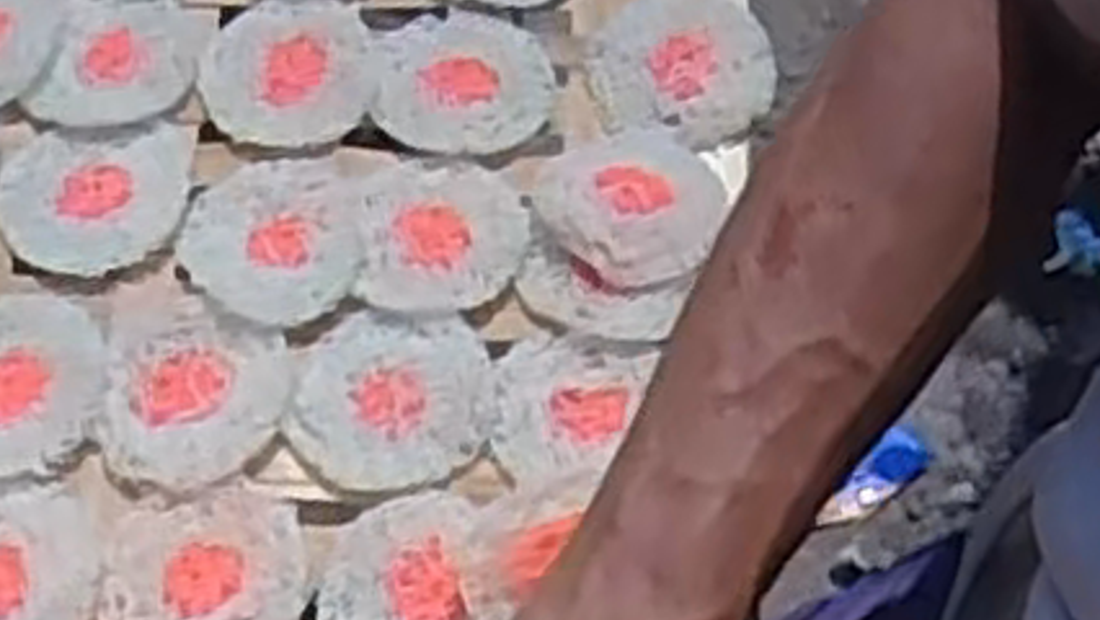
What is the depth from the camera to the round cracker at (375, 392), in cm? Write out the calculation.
Edges: (286, 414), (491, 413)
True size across the line of sight ~ 7.0 cm
Size in pixels = sqrt((491 - 286)**2 + (414 - 413)**2) = 205 px
Focal length ~ 1770 px
Depth = focal length * true size / size in pixels = 1770 * 7.0 / 205 = 60.4 cm
